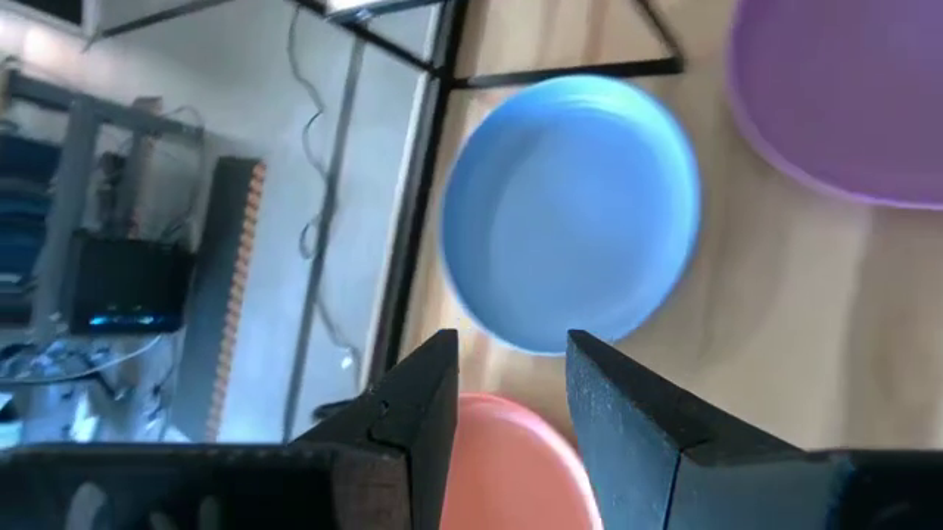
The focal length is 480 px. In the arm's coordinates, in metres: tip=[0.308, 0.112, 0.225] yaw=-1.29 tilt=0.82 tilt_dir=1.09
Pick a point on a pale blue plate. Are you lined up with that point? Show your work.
Pale blue plate: at (573, 208)
Spot straight below the gripper: (725, 353)
Error right in the image: about -0.091 m
Error up in the image: about 0.106 m
Image right, in the arm's axes = (cos(yaw), sin(yaw)) = (cos(-1.29), sin(-1.29)) = (0.277, -0.961)
Image up, in the arm's axes = (-sin(yaw), cos(yaw)) = (0.961, 0.277)
Move = error right * image right + error up * image up = -0.091 * (0.277, -0.961) + 0.106 * (0.961, 0.277) = (0.077, 0.117) m
Goal = tip + move = (0.308, 0.112) + (0.077, 0.117) = (0.385, 0.229) m
Distance to move = sqrt(0.077^2 + 0.117^2) = 0.140 m
Lined up (within 0.02 m)? 0.140 >= 0.02, so no
